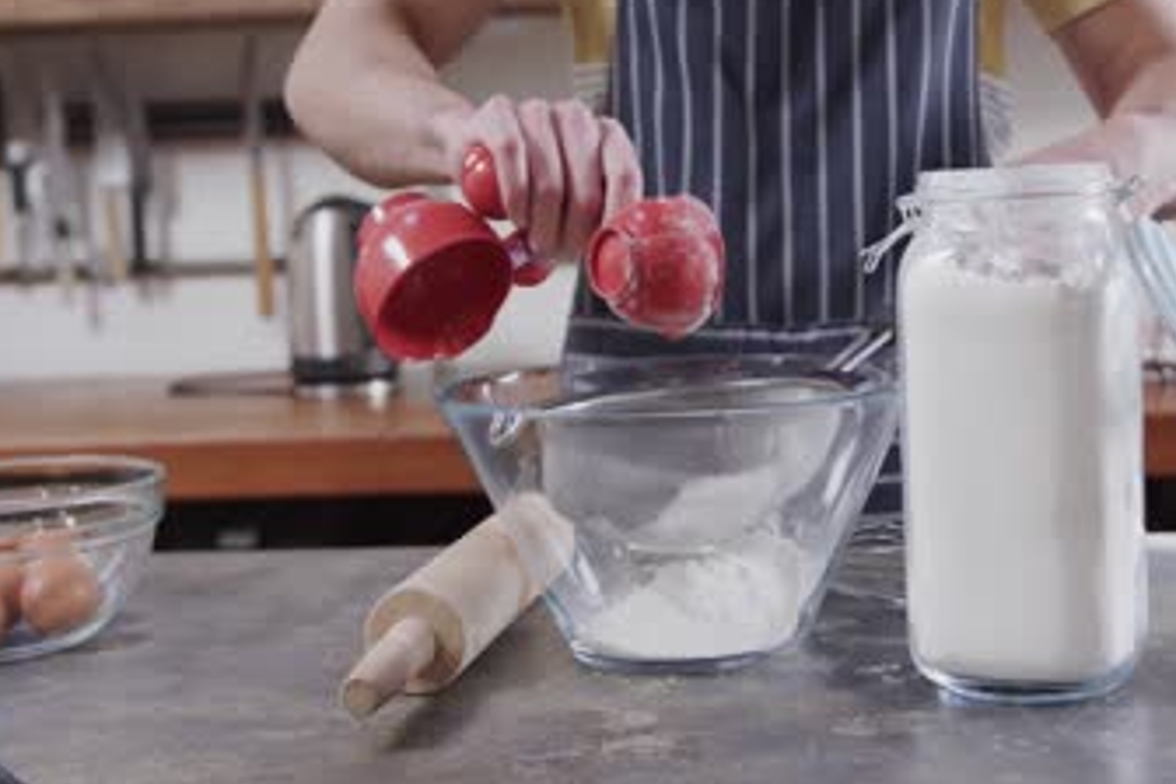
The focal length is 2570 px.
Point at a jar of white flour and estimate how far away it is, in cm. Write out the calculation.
Position in the image: (1034, 425)
Opposite edges: (1020, 698), (1041, 173)
Apparent size = √((1041 − 1020)² + (698 − 173)²) = 525 px
Real size ≈ 24.8 cm
Distance from the camera = focal length × real size / apparent size = 2570 × 24.8 / 525 = 121.4 cm
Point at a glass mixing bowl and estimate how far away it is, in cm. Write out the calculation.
Position in the image: (680, 495)
Opposite edges: (484, 488), (862, 502)
Apparent size = √((862 − 484)² + (502 − 488)²) = 378 px
Real size ≈ 19.3 cm
Distance from the camera = focal length × real size / apparent size = 2570 × 19.3 / 378 = 131.2 cm
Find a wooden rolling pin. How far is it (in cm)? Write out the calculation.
Position in the image: (456, 603)
Opposite edges: (344, 705), (558, 516)
Apparent size = √((558 − 344)² + (705 − 516)²) = 286 px
Real size ≈ 14.5 cm
Distance from the camera = focal length × real size / apparent size = 2570 × 14.5 / 286 = 130.3 cm
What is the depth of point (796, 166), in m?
1.909
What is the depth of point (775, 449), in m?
1.299
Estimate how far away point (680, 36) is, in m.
1.918
